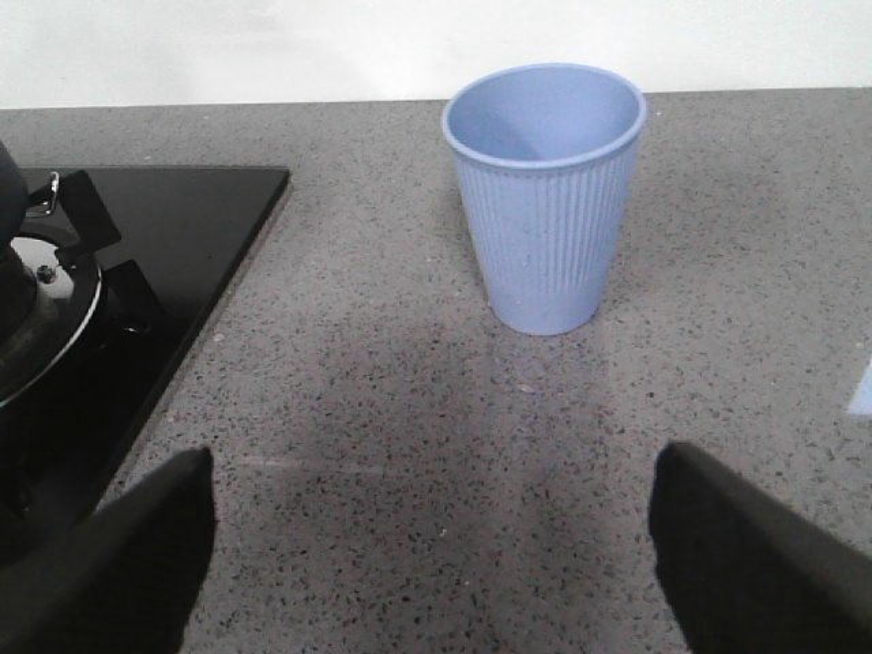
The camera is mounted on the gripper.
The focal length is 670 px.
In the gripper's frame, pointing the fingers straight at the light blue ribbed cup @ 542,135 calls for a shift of 51 mm to the right and 39 mm up.
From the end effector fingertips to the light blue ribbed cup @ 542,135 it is 234 mm.
